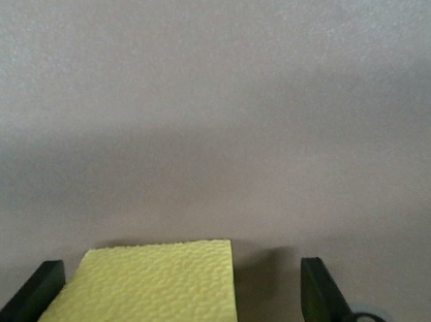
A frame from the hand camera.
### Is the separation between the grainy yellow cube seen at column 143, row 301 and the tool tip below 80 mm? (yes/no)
yes

